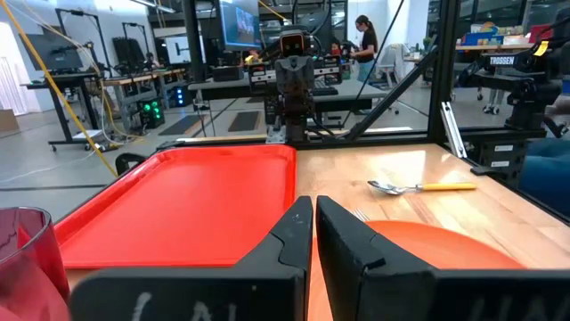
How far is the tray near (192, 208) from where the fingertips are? 17.0 in
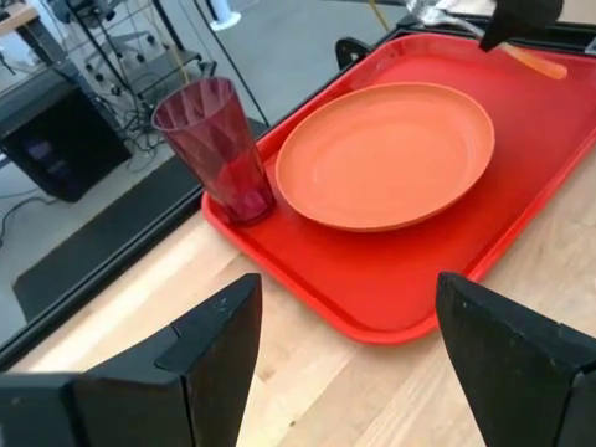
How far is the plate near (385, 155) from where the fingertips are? 16.2 in
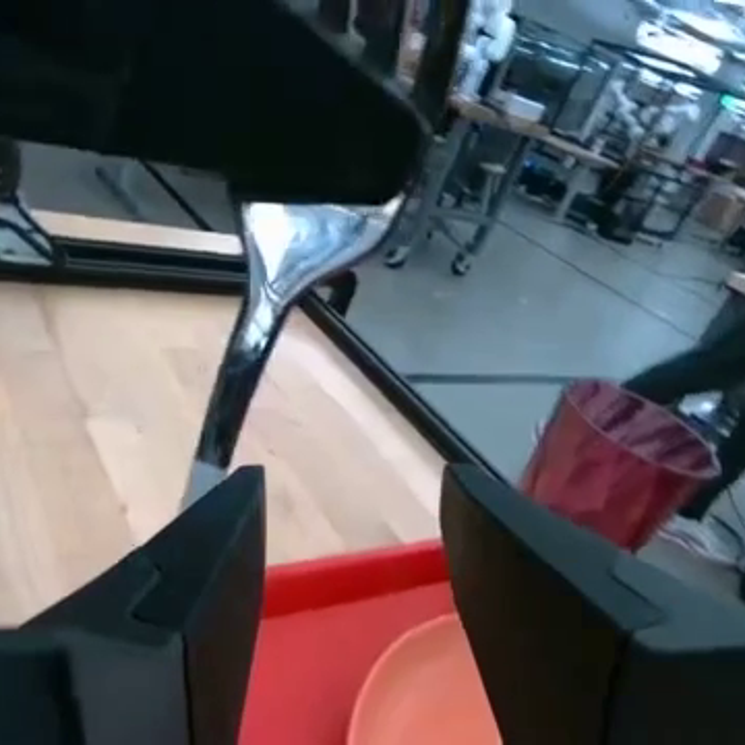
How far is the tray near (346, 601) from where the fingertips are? 12.9 in
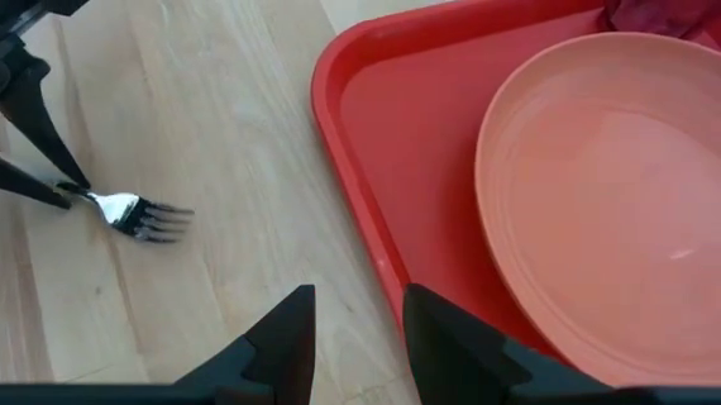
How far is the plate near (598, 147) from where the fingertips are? 10.1 in
